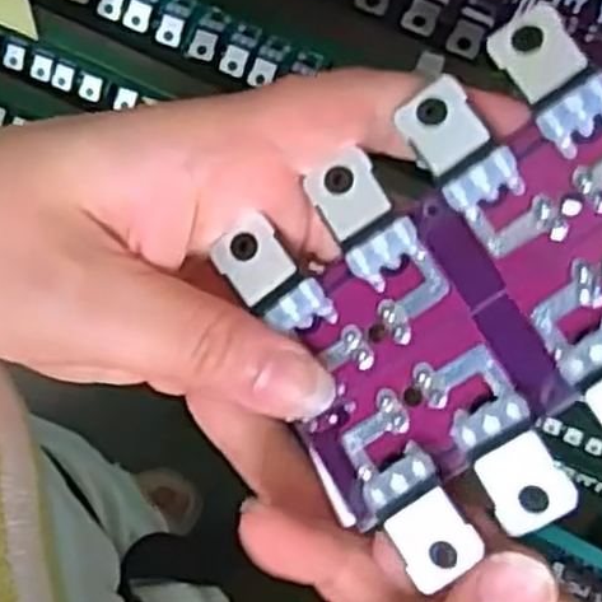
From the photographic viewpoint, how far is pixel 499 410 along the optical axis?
0.203m

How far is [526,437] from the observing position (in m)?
0.199

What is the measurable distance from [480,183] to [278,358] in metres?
0.058

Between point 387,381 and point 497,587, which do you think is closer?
point 497,587

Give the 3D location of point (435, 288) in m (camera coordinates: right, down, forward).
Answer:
(0.030, -0.003, 0.215)

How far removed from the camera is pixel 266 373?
8.47 inches

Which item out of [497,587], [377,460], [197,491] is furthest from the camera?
[197,491]

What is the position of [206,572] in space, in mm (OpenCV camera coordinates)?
(-44, 126, 453)

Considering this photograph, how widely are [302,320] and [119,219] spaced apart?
0.046 m

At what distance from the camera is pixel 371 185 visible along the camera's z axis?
0.695 ft

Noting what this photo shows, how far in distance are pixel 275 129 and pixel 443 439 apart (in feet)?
0.249

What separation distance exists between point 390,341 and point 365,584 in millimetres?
55

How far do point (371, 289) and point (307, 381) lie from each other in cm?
2.5

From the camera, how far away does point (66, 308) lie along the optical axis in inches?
7.91

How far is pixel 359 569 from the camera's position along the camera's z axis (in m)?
0.215

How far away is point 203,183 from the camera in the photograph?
204 millimetres

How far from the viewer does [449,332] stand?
0.213 metres

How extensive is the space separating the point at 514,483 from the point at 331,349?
50mm

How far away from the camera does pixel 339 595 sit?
0.217 m

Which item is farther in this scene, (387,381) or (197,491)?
(197,491)

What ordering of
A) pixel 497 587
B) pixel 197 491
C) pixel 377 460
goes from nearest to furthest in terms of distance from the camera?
pixel 497 587 → pixel 377 460 → pixel 197 491

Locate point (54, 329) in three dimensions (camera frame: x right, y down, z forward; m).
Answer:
(-0.051, 0.006, 0.203)

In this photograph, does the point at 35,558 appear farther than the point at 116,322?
Yes
